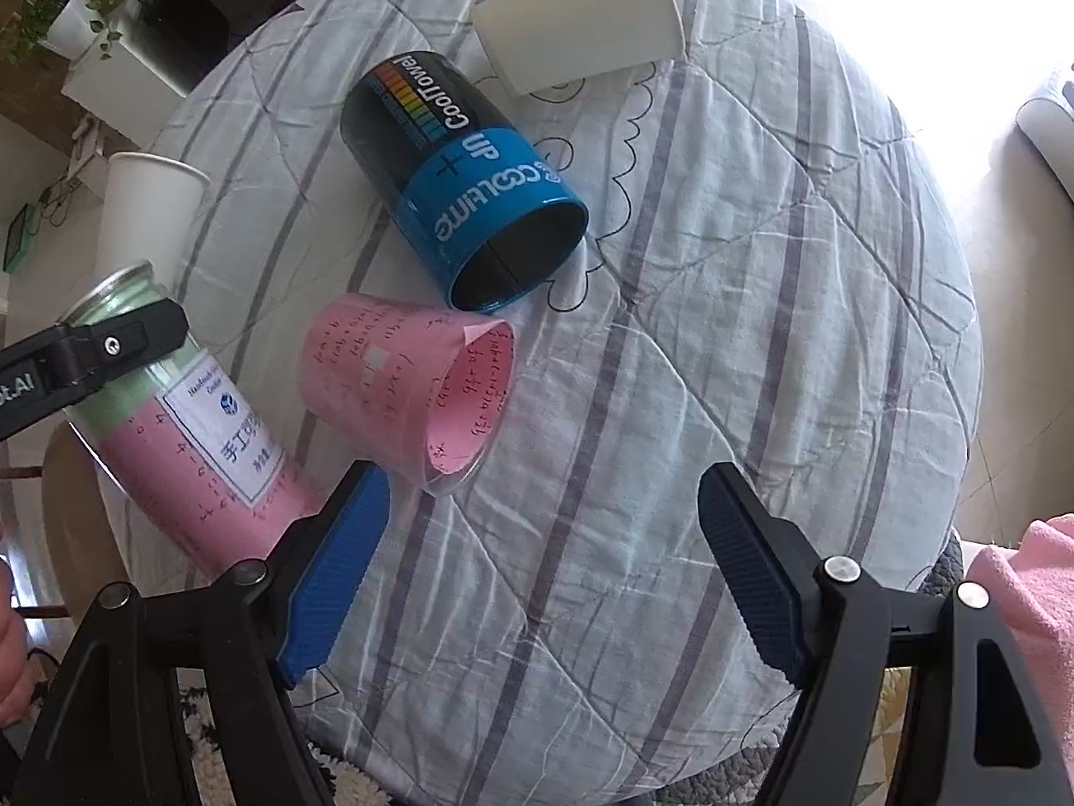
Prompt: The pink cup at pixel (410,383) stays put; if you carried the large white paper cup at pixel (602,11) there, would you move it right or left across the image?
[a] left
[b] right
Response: [a] left

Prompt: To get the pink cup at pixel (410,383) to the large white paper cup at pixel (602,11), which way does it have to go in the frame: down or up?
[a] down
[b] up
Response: [b] up

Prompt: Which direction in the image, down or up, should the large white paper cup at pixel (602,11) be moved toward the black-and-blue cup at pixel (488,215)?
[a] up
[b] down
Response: [b] down

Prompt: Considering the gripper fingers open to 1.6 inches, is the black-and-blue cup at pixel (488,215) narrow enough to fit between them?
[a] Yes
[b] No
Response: [b] No

